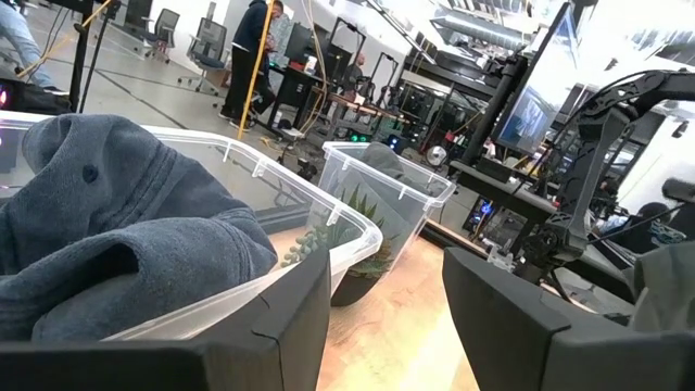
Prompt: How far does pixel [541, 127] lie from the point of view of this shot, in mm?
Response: 1500 mm

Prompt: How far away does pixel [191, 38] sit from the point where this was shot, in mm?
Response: 5208 mm

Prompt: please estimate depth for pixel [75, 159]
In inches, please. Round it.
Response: 6 in

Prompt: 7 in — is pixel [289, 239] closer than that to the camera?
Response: no

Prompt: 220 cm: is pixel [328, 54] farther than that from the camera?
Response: yes

